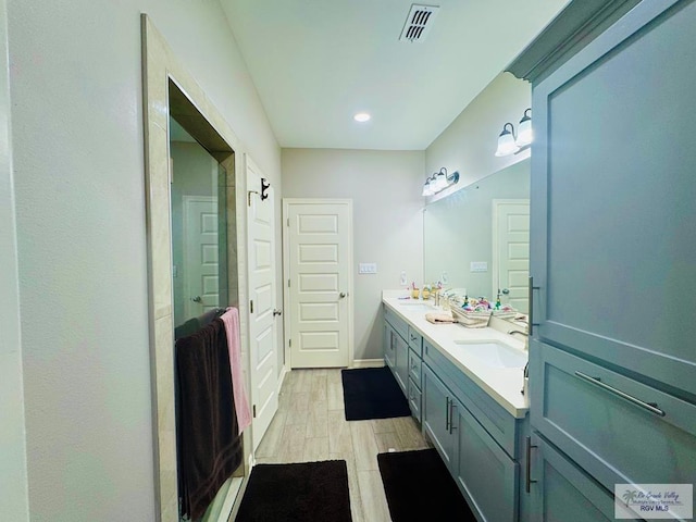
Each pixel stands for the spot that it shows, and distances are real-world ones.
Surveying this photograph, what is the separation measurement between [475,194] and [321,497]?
2410 mm

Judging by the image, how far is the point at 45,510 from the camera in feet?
1.67

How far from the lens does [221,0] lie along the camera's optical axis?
4.71 ft

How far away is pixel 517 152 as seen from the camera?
1.85 meters

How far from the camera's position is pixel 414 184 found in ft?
11.8

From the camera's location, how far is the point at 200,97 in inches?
47.3

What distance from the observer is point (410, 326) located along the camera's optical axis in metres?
2.42

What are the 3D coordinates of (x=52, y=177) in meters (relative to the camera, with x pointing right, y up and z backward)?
(-0.55, 0.15, -0.54)

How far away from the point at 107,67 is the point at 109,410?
792 mm

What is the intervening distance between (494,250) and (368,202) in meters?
1.73

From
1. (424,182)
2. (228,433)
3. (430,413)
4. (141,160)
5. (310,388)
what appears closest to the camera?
(141,160)

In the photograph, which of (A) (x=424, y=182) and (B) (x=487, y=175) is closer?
(B) (x=487, y=175)

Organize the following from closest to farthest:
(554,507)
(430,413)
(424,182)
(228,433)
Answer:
1. (554,507)
2. (228,433)
3. (430,413)
4. (424,182)

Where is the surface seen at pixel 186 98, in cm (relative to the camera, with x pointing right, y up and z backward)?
(-61, 61, -110)

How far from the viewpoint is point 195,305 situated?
5.17ft

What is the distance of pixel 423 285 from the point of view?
3.58 m

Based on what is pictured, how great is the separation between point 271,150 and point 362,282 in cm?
178

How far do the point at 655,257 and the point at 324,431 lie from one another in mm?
2312

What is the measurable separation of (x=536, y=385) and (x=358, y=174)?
294 cm

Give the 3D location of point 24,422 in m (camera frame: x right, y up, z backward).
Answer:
(-0.47, -0.24, -0.43)

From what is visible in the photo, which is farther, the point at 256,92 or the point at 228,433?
the point at 256,92

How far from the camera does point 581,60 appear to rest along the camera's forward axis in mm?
849

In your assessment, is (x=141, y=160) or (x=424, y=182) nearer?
(x=141, y=160)
